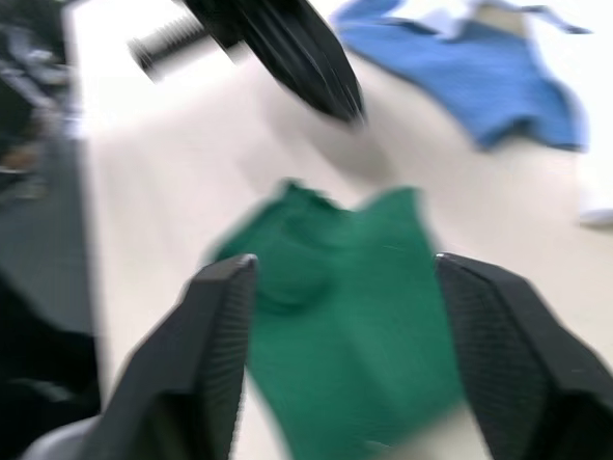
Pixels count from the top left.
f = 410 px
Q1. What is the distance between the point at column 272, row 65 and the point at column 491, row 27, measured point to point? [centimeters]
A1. 18.2 centimeters

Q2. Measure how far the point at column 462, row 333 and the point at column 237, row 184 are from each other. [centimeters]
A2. 19.4 centimeters

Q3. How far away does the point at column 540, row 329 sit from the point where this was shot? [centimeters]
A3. 6.4 centimeters

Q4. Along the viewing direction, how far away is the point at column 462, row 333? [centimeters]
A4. 8.7 centimeters

